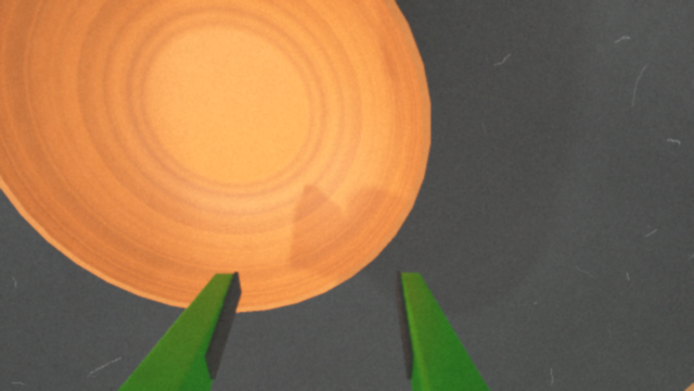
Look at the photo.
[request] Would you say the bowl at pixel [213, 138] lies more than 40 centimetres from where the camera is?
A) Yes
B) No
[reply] B
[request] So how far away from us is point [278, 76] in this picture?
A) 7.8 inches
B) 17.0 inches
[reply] A
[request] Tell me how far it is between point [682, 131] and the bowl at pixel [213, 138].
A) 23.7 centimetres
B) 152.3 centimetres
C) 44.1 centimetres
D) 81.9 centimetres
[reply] A
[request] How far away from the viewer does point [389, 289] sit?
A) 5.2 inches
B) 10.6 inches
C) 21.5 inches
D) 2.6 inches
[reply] B
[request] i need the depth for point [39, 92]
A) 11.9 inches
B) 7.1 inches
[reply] B
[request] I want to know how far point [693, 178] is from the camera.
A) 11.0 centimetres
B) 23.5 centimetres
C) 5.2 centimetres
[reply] B
